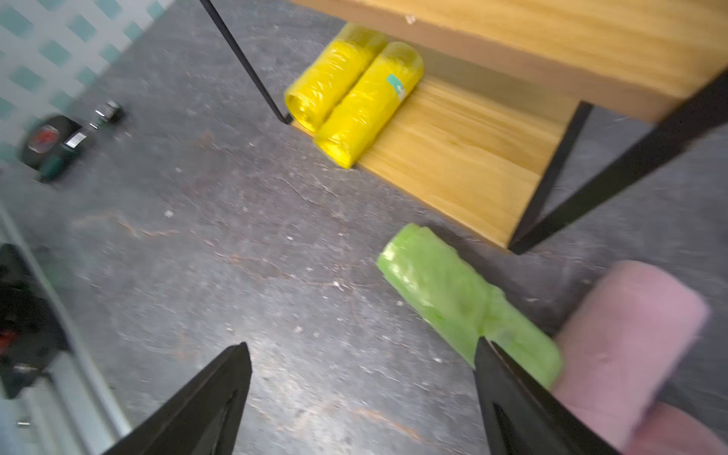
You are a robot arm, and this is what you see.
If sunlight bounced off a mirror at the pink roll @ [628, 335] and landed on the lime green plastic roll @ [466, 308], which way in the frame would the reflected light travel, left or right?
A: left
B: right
A: left
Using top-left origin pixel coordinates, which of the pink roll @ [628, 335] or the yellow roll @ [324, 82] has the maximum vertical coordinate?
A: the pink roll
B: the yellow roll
A: the pink roll
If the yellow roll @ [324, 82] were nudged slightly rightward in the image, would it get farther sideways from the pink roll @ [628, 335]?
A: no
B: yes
A: no
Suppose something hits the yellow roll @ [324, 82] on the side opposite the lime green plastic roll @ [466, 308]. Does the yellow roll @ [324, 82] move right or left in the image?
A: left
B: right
B: right
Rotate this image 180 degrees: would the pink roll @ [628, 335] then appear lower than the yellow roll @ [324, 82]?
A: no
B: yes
A: no
